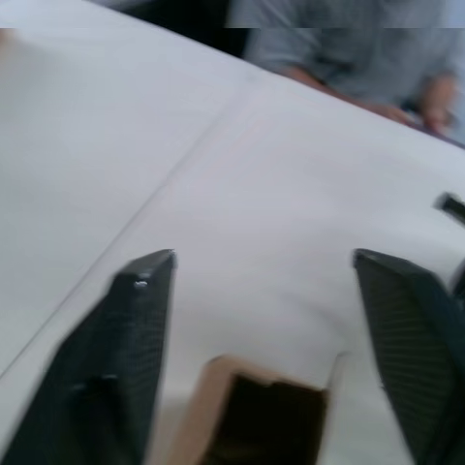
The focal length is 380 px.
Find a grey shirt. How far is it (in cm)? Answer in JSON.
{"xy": [376, 50], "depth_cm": 85.5}
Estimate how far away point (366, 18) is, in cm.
82.5
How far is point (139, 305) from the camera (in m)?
0.068
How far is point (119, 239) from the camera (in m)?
0.341
